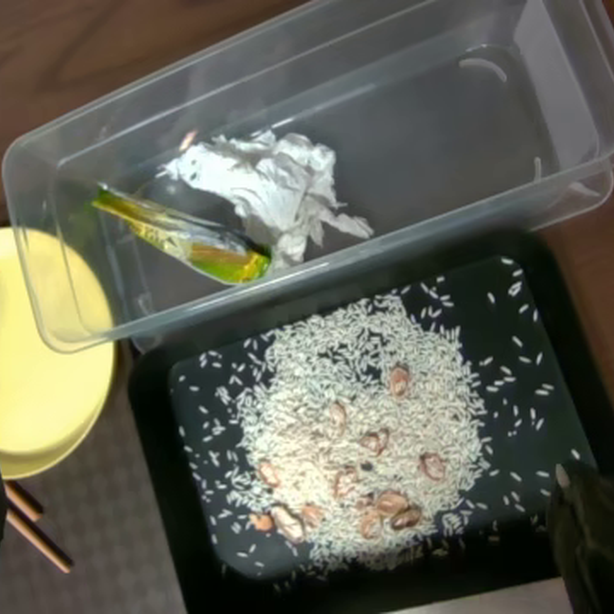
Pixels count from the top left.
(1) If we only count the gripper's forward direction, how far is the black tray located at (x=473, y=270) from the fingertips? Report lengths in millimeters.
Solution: 254 millimeters
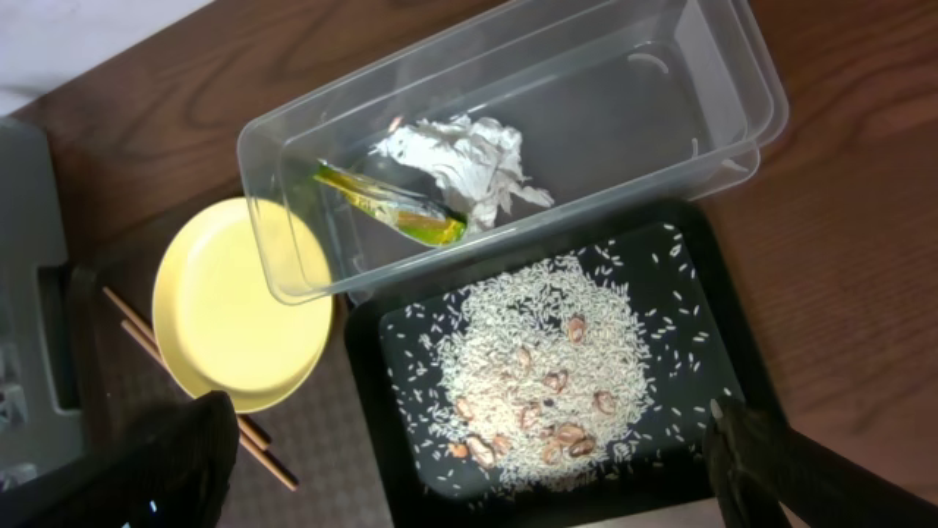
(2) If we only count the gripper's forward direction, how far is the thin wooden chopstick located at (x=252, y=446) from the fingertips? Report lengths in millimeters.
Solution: 238 millimeters
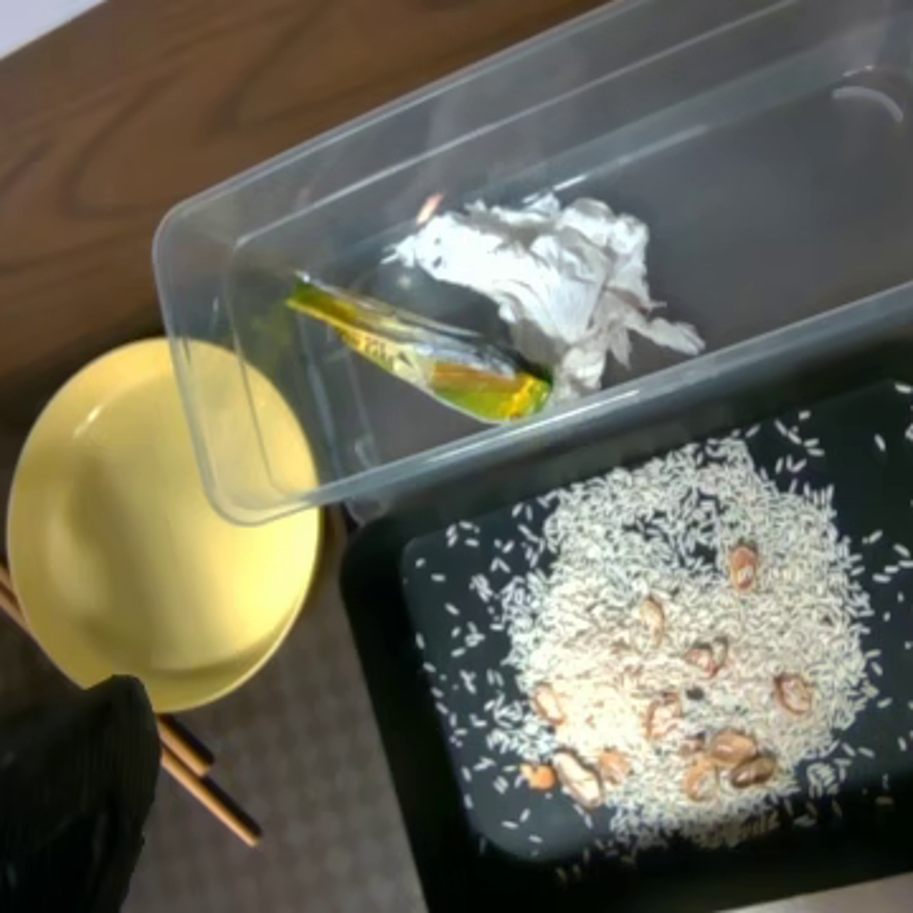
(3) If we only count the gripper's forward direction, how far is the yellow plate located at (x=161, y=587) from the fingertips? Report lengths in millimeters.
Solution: 286 millimeters
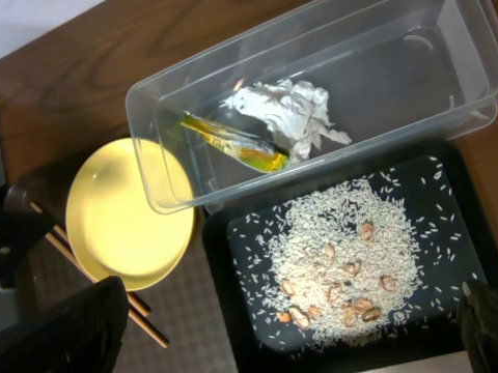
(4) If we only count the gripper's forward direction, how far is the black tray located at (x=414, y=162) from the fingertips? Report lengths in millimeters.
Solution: 255 millimeters
